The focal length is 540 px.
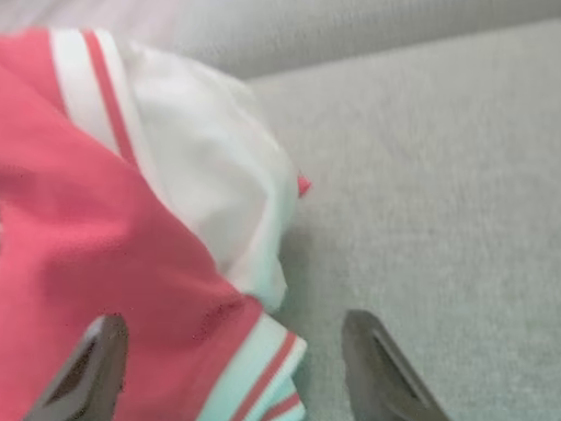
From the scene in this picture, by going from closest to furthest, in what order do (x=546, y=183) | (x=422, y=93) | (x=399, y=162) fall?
1. (x=546, y=183)
2. (x=399, y=162)
3. (x=422, y=93)

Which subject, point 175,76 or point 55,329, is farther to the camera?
point 175,76

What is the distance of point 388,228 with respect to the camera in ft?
0.672

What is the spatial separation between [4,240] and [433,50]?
0.850 ft

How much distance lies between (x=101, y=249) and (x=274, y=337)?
53mm

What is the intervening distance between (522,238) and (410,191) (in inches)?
1.80

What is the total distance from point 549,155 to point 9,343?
0.199 meters

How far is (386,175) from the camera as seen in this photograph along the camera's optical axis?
0.229 metres

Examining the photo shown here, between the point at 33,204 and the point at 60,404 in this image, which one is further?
the point at 33,204

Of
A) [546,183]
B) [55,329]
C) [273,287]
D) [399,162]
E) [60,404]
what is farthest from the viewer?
[399,162]

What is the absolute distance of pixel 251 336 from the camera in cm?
13.9

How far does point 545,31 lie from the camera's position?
0.998 ft

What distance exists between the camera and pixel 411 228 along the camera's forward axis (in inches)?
7.97

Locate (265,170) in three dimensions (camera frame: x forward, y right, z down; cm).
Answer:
(15.6, -0.4, -1.1)

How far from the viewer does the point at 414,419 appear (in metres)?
0.077

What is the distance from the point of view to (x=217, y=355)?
0.437 feet

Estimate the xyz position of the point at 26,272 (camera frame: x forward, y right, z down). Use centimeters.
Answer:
(11.5, -5.6, 1.3)

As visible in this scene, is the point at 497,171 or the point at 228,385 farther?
the point at 497,171

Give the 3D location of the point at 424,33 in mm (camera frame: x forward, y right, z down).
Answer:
(456, 111, -136)

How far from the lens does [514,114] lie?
24.4 centimetres

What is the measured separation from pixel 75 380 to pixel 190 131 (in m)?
0.083

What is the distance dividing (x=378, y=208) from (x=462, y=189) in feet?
0.103

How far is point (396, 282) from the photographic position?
0.607ft
